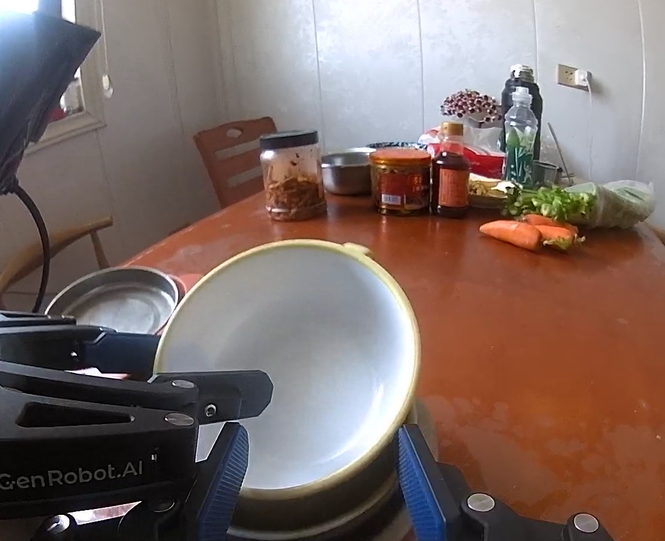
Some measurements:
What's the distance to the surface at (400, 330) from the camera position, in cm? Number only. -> 14.5
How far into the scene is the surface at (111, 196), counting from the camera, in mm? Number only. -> 1081
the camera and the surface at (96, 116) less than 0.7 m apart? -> no
